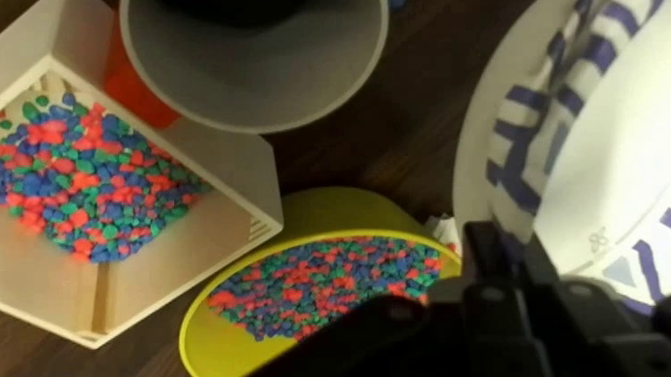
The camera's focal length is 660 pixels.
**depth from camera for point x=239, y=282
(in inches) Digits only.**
15.4

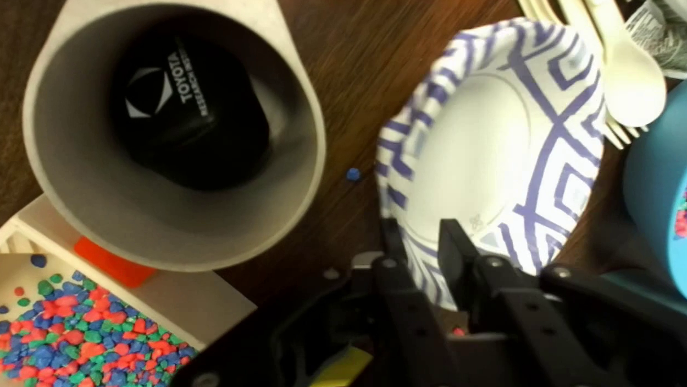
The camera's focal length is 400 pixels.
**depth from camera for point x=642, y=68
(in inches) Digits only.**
9.3

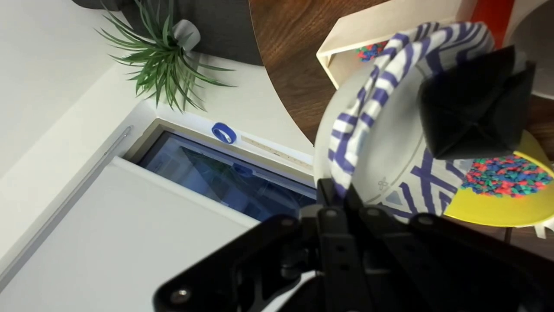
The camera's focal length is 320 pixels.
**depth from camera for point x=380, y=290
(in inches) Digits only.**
3.5

